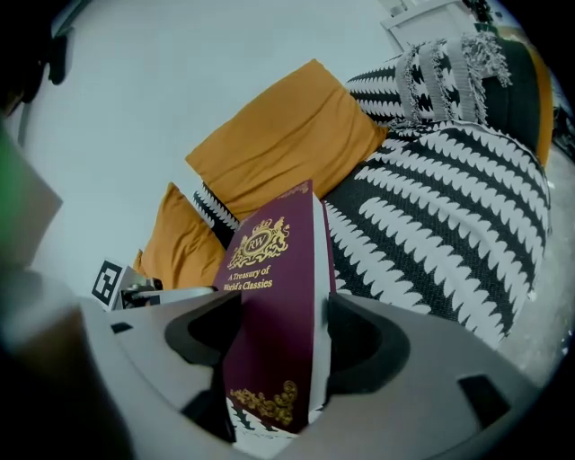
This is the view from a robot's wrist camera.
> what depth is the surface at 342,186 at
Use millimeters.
298 mm.
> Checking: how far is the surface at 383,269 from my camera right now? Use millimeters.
143 mm.
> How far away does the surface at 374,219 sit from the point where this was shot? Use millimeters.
191 mm.
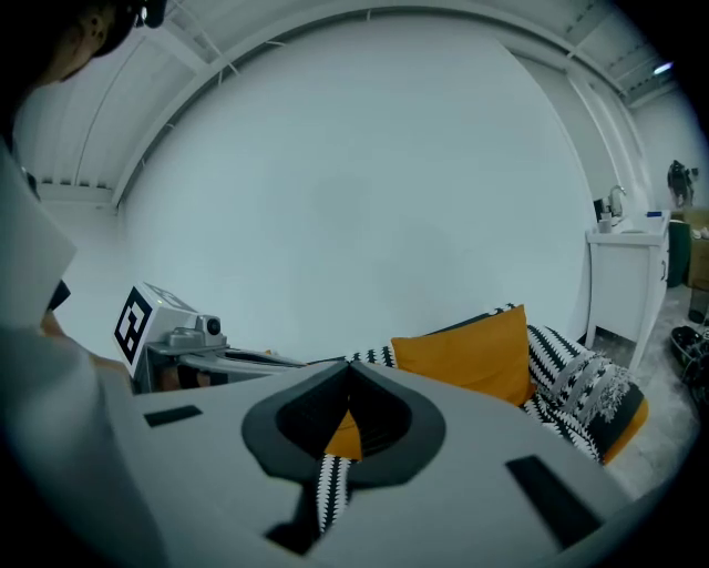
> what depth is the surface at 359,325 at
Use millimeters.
722 mm.
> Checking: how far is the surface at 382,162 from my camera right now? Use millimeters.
603 mm.
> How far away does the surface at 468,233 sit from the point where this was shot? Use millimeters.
599 mm.
